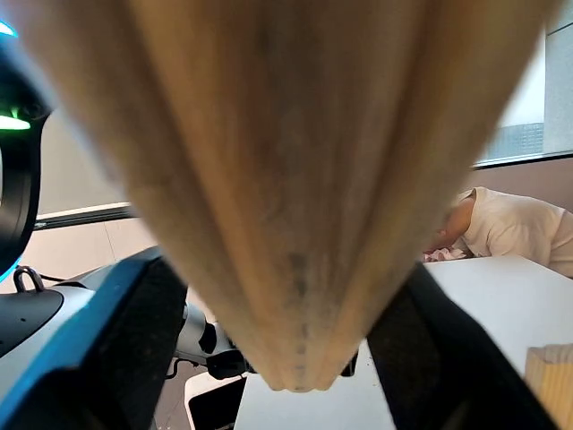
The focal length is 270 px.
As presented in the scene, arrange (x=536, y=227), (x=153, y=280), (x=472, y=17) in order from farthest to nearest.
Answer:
(x=536, y=227) → (x=153, y=280) → (x=472, y=17)

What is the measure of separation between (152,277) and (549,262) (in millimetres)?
1151

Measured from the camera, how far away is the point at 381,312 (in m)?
0.07

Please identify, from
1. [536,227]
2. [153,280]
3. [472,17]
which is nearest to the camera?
[472,17]

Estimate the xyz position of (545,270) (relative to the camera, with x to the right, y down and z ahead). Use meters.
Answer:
(0.691, 0.104, 0.706)

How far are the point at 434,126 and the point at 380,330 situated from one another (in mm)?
47

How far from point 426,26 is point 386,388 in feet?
0.25

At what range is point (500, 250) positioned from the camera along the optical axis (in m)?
0.87

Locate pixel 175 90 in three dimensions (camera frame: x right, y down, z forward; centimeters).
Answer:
(-1.8, -2.3, 4.6)

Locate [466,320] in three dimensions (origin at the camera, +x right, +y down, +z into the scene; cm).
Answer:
(3.8, 1.8, 5.6)

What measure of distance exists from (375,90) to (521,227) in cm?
111.6

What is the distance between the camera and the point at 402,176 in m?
0.05

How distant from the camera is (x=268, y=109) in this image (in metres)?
0.04

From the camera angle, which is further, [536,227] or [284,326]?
[536,227]

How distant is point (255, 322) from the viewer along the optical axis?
2.78 inches

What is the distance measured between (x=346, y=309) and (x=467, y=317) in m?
0.03

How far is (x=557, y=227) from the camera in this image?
2.818 ft

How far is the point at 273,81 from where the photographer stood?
4.1cm

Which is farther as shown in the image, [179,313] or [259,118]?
[179,313]

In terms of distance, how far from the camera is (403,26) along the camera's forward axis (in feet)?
0.13

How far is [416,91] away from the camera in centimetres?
4.3

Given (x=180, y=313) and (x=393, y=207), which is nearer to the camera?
(x=393, y=207)
